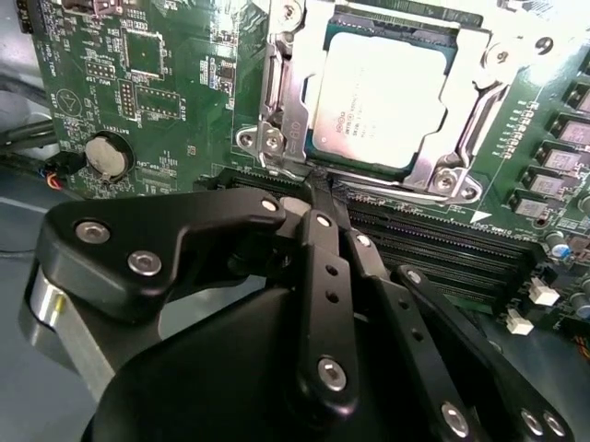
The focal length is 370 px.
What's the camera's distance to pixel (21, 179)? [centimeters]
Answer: 21.3
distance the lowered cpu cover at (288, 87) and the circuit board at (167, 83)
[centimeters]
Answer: 5.3
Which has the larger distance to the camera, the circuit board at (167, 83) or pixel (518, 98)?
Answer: circuit board at (167, 83)
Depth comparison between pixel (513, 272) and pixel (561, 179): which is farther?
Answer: pixel (513, 272)
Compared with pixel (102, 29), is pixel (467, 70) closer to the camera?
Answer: yes
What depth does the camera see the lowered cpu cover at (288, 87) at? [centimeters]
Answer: 13.4
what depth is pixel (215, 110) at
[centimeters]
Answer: 15.1
